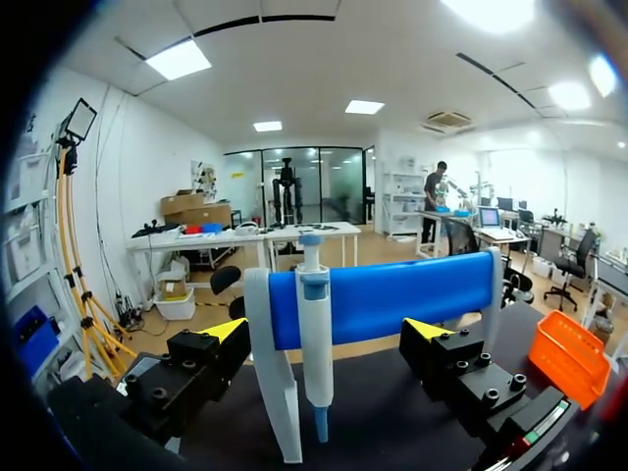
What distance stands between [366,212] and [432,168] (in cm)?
229.4

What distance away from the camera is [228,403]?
26.1 centimetres

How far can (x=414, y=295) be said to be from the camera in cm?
18.1

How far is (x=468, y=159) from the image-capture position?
434.3 centimetres

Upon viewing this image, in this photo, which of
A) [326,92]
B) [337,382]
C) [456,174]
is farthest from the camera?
[456,174]

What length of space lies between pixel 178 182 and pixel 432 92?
431.1 cm

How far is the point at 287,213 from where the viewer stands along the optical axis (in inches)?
118.85

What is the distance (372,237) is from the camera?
442.4cm

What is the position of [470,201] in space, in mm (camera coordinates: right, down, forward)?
(1822, -550, 2093)

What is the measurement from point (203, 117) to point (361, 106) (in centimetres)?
286.9

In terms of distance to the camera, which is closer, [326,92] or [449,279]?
[449,279]

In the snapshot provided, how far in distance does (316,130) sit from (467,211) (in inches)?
153.66

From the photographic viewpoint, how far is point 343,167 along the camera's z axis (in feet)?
18.211

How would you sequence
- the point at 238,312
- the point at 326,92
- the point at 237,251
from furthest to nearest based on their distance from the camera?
the point at 237,251, the point at 326,92, the point at 238,312

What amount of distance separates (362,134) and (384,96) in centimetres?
241.0

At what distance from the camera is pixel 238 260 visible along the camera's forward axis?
10.894 feet

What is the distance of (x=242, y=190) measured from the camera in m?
5.403

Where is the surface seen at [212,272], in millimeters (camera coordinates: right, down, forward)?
(-1644, 391, 2741)

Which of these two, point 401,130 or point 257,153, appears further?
point 257,153

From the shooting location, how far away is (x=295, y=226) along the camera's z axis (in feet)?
6.701

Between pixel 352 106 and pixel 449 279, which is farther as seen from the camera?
pixel 352 106

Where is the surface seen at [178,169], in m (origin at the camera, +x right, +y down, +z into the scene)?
(-2.537, -1.329, 2.786)

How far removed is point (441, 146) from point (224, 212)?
16.715 feet
